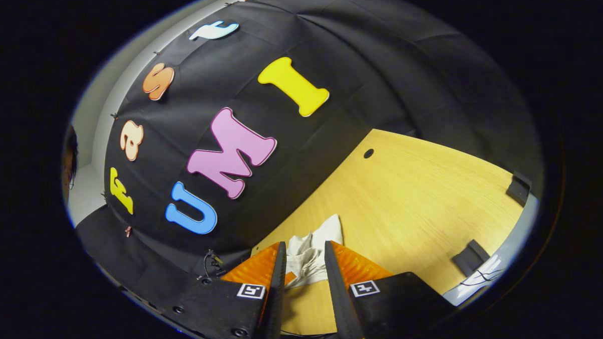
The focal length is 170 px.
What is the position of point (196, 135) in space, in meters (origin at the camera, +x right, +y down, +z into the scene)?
(-0.460, -0.172, 0.584)

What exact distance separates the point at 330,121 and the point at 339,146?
150mm

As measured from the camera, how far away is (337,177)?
73.3 centimetres

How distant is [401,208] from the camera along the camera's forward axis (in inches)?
13.35

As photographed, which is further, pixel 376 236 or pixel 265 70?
pixel 265 70

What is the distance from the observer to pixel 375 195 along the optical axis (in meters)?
0.452

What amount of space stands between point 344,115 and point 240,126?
47.5 cm

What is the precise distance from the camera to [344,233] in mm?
448

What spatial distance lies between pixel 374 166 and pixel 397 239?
33.1 cm

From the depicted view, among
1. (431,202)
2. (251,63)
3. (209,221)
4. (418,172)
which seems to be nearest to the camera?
(431,202)

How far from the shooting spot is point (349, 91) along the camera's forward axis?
2.155 feet

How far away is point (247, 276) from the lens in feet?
0.277

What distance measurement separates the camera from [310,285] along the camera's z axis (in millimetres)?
357

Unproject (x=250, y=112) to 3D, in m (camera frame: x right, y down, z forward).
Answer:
(-0.210, -0.268, 0.606)

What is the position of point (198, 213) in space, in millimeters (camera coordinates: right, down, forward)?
(-547, 263, 698)

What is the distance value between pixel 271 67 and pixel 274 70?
0.079ft

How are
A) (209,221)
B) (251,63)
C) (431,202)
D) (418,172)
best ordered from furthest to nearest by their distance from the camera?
(209,221) > (251,63) > (418,172) > (431,202)

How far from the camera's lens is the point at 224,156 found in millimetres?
639

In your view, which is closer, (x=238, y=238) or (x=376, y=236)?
(x=376, y=236)

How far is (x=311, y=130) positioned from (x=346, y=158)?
0.246 m

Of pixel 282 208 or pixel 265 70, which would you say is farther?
pixel 282 208

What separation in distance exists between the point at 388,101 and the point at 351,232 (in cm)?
72.9

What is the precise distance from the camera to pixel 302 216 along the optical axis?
0.729m
